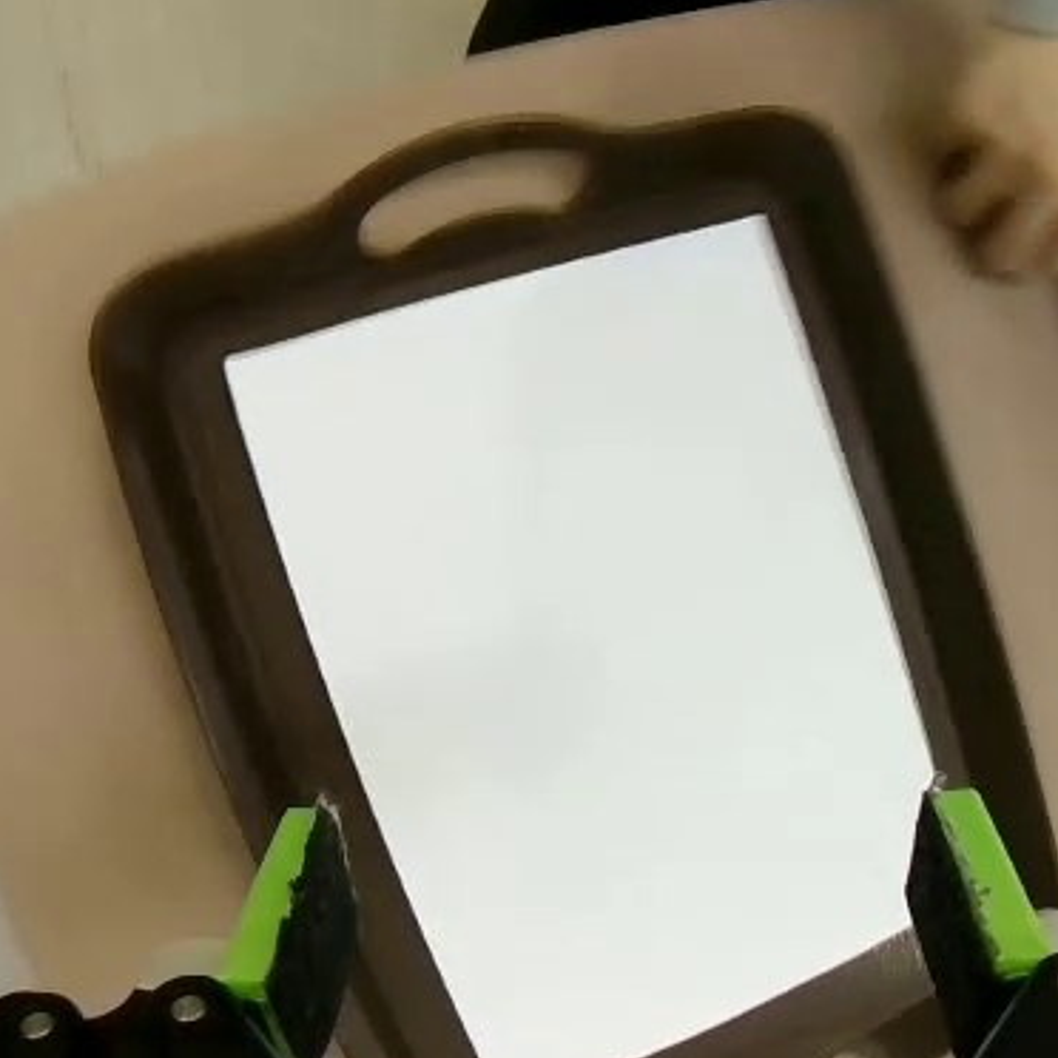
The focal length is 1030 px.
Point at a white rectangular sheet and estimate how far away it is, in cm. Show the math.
Pixel: (558, 490)
Edges: (348, 739), (874, 572)
Span in the image = √((874 - 348)² + (739 - 572)²) = 552 px
Actual span ≈ 20.9 cm
Distance = focal length · actual span / span in the image = 1030 · 20.9 / 552 = 39.0 cm
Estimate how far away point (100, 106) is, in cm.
115.3
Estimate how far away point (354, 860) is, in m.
0.340
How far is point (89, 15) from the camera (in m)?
1.153
